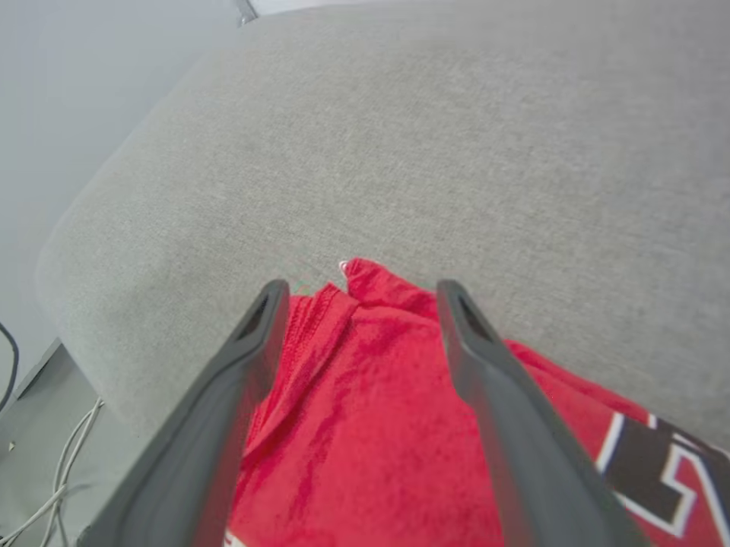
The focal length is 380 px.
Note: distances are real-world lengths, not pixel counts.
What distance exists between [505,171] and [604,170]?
5.2 cm

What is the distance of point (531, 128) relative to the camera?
24.1 centimetres

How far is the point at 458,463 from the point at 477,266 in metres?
0.10

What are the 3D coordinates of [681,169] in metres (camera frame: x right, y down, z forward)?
(0.166, -0.055, 0.194)

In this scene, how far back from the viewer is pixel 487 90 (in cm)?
27.3

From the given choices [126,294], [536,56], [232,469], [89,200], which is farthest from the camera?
[89,200]

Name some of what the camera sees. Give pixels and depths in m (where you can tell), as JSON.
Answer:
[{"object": "garment", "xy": [366, 425], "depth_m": 0.161}, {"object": "loose cable", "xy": [14, 367]}]

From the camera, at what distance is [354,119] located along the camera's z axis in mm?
308

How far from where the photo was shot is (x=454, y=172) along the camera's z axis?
24.3cm

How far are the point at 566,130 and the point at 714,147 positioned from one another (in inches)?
2.94

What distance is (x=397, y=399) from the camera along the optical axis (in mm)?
161

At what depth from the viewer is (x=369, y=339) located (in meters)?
0.17

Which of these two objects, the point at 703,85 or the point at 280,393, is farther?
the point at 703,85

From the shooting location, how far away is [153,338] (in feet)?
0.96

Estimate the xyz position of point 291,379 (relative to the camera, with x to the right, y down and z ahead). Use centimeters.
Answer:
(-3.4, 4.8, 17.1)

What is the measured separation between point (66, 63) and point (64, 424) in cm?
76.7

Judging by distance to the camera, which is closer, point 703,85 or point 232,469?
point 232,469

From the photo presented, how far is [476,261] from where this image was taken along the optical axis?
0.21 meters
